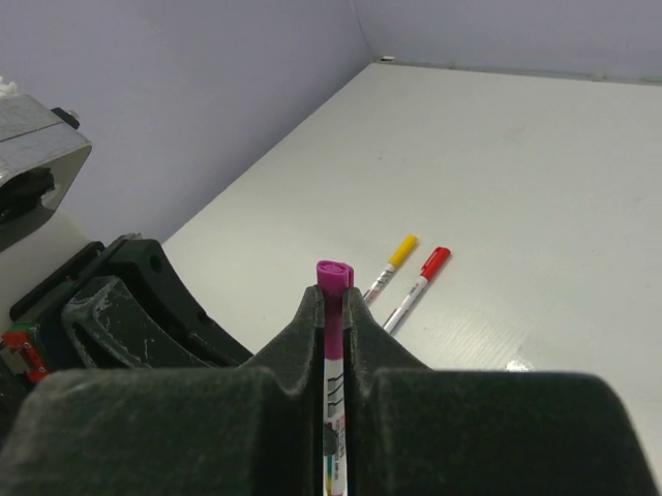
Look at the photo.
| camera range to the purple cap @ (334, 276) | 14.3 centimeters |
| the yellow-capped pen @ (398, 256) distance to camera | 43.4 centimeters |
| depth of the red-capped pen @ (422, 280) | 40.2 centimeters |
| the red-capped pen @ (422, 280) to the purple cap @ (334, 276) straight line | 27.2 centimeters |
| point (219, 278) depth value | 54.4 centimeters |
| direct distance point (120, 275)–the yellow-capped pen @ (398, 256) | 31.6 centimeters |
